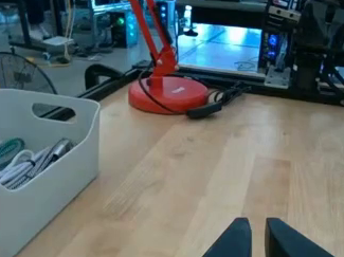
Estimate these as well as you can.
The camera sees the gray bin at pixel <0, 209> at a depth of 10 in.
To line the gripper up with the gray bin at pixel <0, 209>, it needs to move 7 in left.
